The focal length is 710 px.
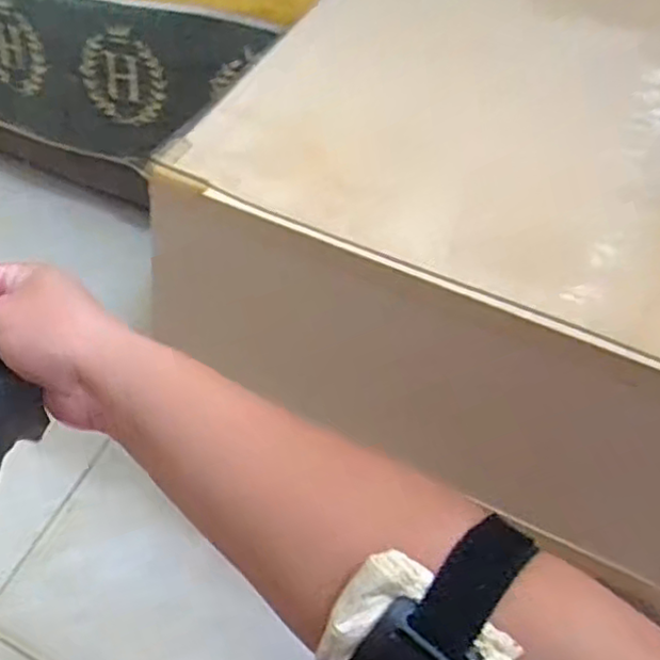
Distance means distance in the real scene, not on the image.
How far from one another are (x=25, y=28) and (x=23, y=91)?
10.7 cm

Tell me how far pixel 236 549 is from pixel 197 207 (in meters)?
0.269

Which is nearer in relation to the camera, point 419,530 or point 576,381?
point 419,530

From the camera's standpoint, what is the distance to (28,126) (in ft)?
3.617

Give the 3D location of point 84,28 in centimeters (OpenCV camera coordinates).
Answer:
(-33.8, -40.7, 94.9)

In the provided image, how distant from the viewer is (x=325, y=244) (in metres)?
0.464

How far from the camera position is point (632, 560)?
0.565m

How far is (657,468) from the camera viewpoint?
0.505 metres

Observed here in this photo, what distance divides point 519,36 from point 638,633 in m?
0.660

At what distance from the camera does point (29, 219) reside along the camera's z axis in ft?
3.854

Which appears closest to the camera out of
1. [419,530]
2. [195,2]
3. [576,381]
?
[419,530]

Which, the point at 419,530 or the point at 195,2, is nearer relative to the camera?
the point at 419,530

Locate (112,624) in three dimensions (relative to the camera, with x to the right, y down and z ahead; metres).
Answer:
(-0.259, 0.354, 0.780)

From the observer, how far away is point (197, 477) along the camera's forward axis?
287mm

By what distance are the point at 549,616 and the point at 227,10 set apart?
2.705 ft

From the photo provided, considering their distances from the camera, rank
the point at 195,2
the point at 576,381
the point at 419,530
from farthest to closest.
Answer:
the point at 195,2, the point at 576,381, the point at 419,530

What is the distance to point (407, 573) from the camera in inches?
9.72

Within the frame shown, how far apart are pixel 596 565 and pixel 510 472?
106 millimetres

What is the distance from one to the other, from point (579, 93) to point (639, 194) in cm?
12.6

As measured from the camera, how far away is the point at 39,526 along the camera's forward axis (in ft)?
2.673

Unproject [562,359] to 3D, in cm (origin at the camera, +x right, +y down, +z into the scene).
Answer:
(12.7, 2.1, 45.8)

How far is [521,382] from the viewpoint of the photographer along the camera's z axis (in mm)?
482
